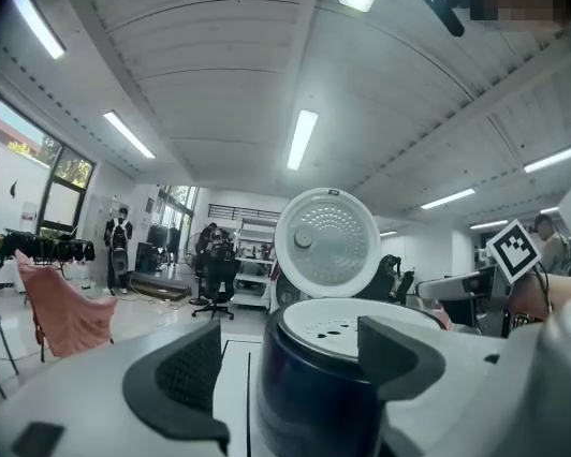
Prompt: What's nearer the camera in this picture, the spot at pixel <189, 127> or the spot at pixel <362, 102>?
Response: the spot at pixel <362, 102>

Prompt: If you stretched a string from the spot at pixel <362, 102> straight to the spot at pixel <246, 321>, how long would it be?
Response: about 3.61 m

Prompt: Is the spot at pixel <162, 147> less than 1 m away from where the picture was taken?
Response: nope

